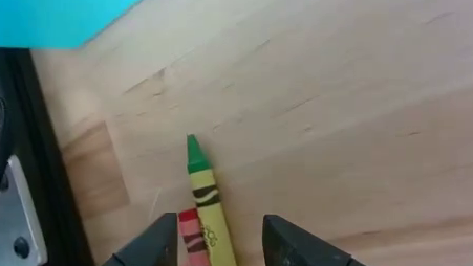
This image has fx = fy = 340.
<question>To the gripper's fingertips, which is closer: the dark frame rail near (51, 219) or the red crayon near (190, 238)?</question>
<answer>The red crayon.</answer>
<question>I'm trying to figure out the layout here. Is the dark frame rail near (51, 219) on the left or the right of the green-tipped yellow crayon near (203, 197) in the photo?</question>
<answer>Left.</answer>
